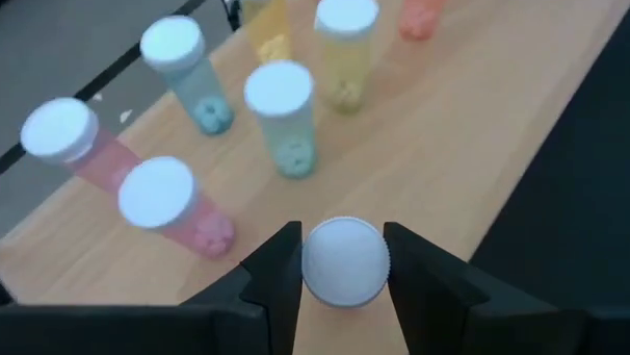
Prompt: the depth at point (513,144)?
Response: Roughly 0.184 meters from the viewpoint.

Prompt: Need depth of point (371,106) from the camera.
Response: 0.198 meters or so.

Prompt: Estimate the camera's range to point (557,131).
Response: I'd say 0.191 meters.

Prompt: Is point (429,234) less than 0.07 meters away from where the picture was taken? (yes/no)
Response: No

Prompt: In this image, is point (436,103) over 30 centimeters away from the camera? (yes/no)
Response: No

